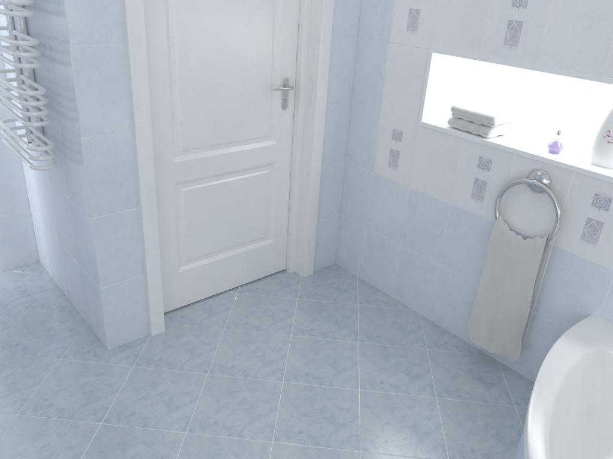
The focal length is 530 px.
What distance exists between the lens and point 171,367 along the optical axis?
2.36 meters

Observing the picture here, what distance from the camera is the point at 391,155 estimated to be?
8.98ft

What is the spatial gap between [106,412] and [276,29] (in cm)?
185

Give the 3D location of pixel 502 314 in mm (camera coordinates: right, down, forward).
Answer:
(876, 379, 2372)

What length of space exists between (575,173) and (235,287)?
1.80m

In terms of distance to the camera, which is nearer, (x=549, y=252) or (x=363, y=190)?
(x=549, y=252)

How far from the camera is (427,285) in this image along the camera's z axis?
2.77 metres

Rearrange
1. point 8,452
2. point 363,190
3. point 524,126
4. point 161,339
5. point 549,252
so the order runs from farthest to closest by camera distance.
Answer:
1. point 363,190
2. point 161,339
3. point 524,126
4. point 549,252
5. point 8,452

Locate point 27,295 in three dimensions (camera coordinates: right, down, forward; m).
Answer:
(-1.46, 0.35, 2.78)

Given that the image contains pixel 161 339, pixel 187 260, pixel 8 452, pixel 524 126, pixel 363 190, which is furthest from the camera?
pixel 363 190

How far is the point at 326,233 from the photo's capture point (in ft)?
10.3

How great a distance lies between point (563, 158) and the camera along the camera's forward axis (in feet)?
6.95

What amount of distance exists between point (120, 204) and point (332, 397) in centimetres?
120

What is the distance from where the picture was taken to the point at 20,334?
2.49 meters

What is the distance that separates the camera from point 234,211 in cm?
277

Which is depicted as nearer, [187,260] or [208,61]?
[208,61]

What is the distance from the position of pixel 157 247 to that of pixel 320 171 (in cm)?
98

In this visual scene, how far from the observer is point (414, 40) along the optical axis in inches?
96.9

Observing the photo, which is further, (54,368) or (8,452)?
(54,368)

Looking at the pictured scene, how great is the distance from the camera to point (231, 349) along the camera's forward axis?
2.49 meters

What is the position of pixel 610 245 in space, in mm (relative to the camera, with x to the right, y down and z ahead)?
(1153, 60, 2015)

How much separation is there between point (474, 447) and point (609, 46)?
5.10 ft

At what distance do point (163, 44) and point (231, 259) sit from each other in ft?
3.83
